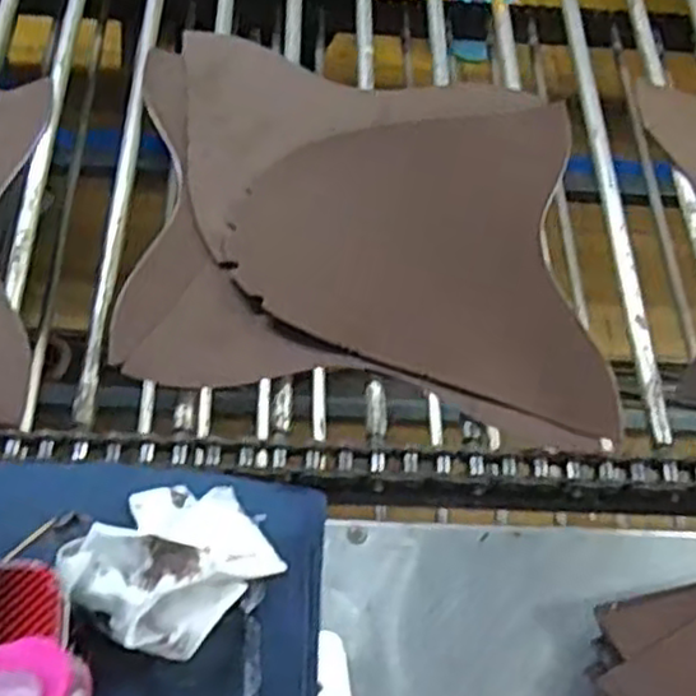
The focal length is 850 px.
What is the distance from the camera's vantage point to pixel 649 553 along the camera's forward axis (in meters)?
0.460

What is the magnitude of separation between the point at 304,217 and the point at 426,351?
0.414 ft

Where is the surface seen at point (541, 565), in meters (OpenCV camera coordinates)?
(0.102, 0.115, 0.453)

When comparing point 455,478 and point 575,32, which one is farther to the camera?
point 575,32

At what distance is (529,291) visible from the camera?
0.562 meters

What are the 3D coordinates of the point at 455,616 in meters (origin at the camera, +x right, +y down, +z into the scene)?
(0.055, 0.138, 0.436)

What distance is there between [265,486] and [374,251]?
0.610 feet

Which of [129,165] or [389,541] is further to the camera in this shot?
[129,165]

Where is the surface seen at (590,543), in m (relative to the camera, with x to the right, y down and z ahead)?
(0.129, 0.105, 0.459)

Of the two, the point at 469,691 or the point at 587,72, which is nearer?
the point at 469,691

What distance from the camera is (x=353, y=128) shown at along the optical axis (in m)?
0.624

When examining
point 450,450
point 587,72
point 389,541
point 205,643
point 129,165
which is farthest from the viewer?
point 587,72

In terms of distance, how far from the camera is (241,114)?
0.621m

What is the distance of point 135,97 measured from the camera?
0.630m

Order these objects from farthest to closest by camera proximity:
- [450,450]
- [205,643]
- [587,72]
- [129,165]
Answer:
[587,72], [129,165], [450,450], [205,643]

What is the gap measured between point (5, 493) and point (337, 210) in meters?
0.280

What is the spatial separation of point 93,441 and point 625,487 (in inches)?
12.17

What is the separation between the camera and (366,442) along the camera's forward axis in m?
0.497

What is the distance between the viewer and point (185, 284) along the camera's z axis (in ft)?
1.750

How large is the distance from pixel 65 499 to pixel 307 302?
0.188 m

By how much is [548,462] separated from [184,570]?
235 millimetres

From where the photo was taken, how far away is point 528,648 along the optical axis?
42.9 cm

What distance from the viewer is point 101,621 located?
38.6 centimetres
